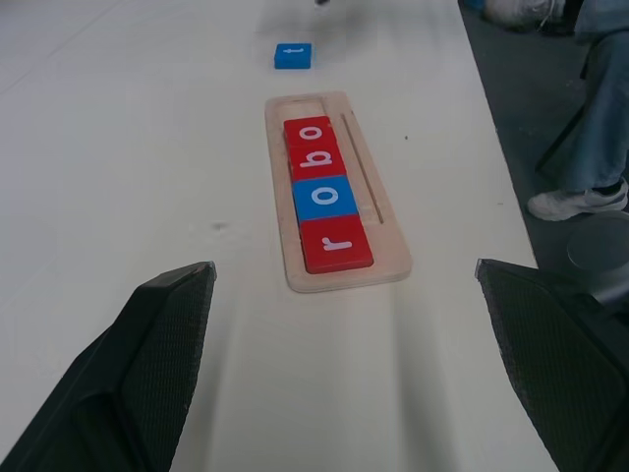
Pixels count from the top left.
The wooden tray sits 0.193 m from the camera.
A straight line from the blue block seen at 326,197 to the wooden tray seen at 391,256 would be 0.049 m long.
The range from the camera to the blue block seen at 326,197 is 0.214 m.
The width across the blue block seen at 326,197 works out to 0.032 m.
